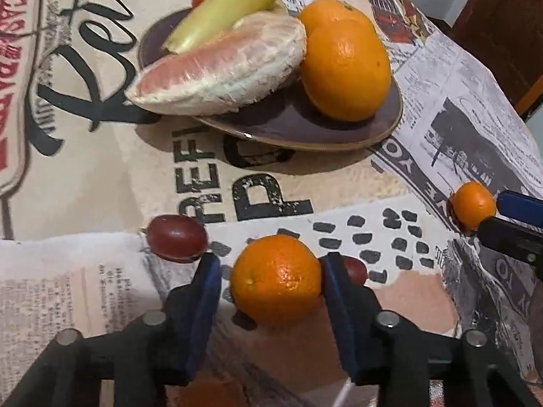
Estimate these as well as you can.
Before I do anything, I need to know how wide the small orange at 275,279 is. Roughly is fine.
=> 4 centimeters.
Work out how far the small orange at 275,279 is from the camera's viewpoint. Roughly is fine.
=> 11 centimeters.
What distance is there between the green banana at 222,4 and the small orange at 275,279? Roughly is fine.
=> 16 centimeters.
